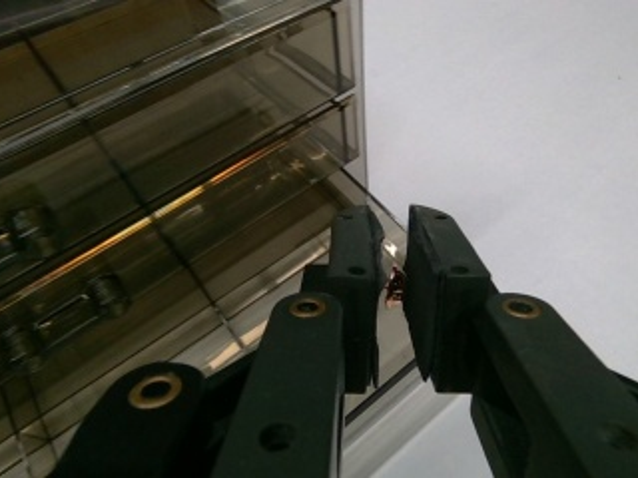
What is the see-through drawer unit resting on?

The see-through drawer unit is resting on a plain white surface.

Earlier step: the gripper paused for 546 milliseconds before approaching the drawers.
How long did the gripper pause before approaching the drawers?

546 milliseconds

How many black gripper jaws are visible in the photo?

Two jaws

Find which of pixel (296, 321) and the drawer cabinet located at (138, 168) lies farther from the camera.

the drawer cabinet located at (138, 168)

Along the optical axis, what's the offset from pixel (64, 303) to pixel (603, 140)? Answer in inches. A rough figure will do.

3 inches

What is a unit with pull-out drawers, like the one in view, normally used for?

It is normally used for storing and organising small items.

